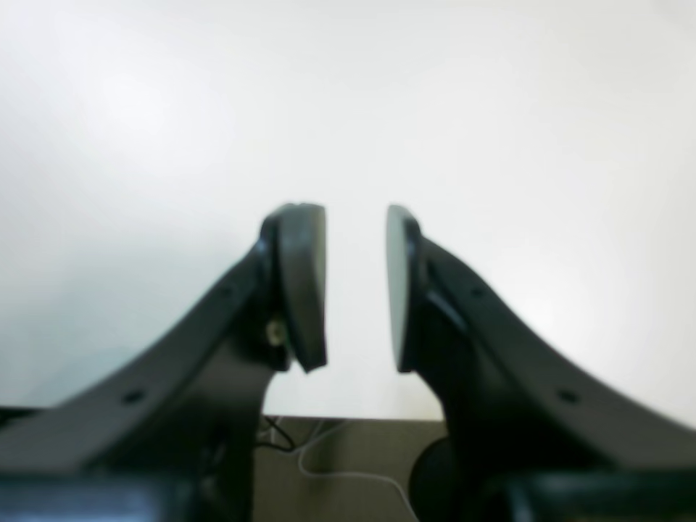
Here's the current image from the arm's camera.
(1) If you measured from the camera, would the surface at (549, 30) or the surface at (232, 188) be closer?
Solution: The surface at (232, 188)
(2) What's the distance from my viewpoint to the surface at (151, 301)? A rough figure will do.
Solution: 17 cm
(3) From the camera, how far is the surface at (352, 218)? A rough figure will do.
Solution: 19 cm
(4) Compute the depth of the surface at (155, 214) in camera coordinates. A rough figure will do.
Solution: 18 cm
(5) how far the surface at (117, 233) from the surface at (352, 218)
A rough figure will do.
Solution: 10 cm
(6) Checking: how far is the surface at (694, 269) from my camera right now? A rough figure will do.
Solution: 20 cm
